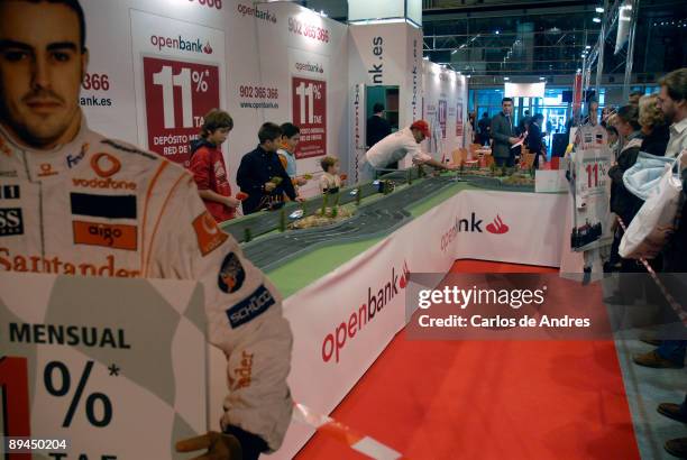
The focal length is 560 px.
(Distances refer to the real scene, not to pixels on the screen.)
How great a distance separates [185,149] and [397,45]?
4.00 metres

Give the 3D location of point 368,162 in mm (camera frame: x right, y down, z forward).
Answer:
(253, -680, 5582)

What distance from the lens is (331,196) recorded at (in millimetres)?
3715

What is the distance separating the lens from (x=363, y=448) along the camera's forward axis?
1174 mm

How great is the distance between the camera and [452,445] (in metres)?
2.44

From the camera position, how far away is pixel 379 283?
305cm

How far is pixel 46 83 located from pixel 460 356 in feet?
9.56

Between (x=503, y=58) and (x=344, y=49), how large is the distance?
11.8 m

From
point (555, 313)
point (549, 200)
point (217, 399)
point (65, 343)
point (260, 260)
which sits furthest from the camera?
point (549, 200)

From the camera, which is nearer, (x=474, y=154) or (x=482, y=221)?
(x=482, y=221)

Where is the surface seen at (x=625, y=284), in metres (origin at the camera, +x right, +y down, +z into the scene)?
(2.16, 0.42, 4.26)

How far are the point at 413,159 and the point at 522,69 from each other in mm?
14749

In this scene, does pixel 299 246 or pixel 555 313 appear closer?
pixel 299 246

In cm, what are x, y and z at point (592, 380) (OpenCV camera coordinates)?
(138, 84, 310)

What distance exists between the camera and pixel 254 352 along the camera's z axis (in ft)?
3.33

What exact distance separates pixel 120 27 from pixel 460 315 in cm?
331

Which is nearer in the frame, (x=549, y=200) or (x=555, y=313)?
(x=555, y=313)

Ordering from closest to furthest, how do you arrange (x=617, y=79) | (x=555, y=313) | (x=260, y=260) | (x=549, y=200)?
(x=260, y=260)
(x=555, y=313)
(x=549, y=200)
(x=617, y=79)

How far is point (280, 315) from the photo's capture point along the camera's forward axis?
3.53 ft

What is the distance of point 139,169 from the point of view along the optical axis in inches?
39.4

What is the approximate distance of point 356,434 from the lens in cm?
118

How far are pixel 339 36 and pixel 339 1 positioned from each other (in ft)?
21.3

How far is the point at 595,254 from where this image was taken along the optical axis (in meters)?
3.87
